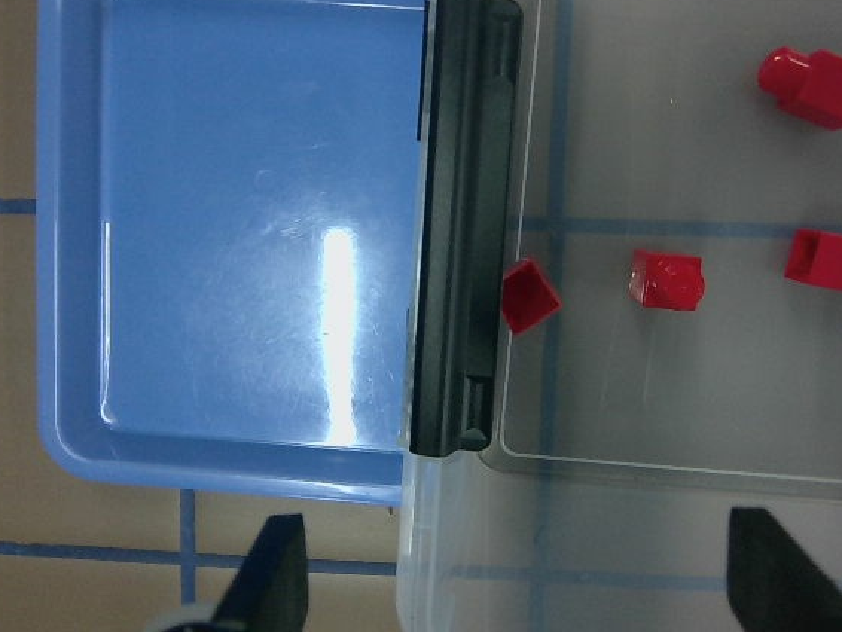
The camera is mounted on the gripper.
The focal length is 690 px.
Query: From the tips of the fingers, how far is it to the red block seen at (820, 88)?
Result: 33.4 centimetres
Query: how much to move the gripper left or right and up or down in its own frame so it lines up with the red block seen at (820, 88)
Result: right 18.6 centimetres, up 13.7 centimetres
